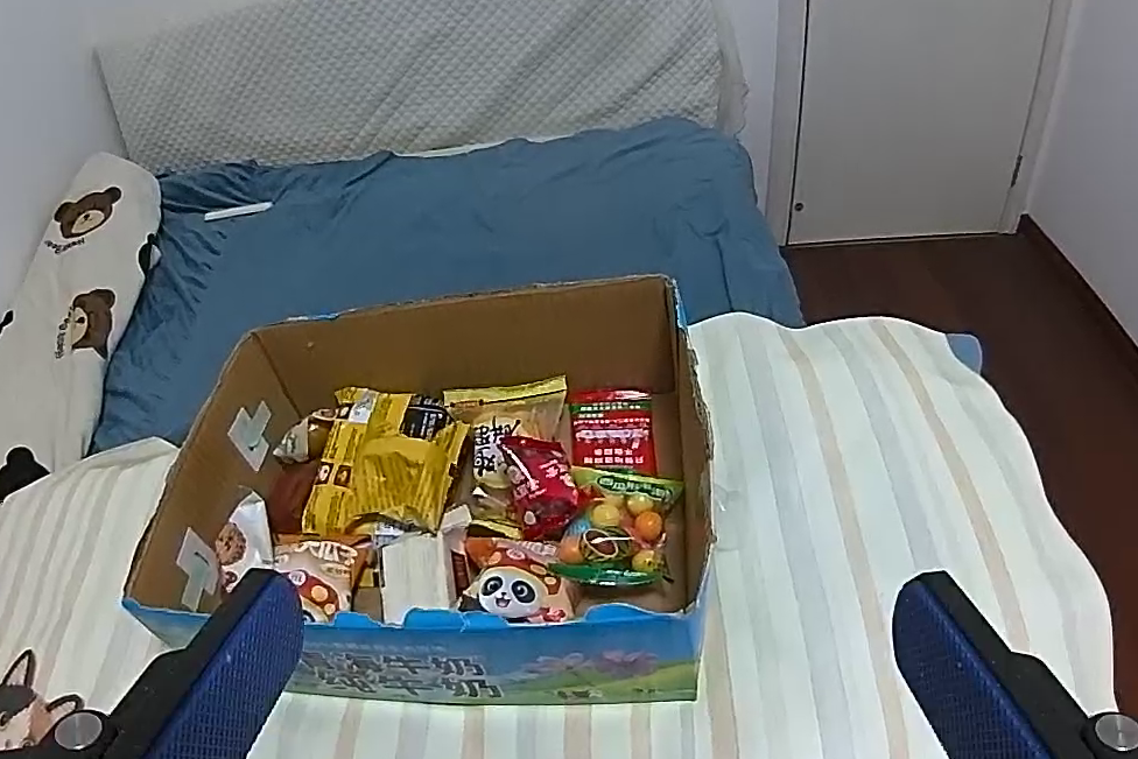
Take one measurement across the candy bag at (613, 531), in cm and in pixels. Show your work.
Actual size ≈ 5.4 cm
Edges: (573, 523), (664, 541)
Size in the image = √((664 − 573)² + (541 − 523)²) = 93 px
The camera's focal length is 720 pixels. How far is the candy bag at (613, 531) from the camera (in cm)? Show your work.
Depth = focal length × actual size ÷ size in the image = 720 × 5.4 ÷ 93 = 41.8 cm
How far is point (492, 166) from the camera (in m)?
1.51
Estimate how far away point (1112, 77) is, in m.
1.40
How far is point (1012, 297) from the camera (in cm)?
180.5
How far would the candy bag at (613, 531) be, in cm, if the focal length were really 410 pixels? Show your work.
Depth = focal length × actual size ÷ size in the image = 410 × 5.4 ÷ 93 = 23.8 cm
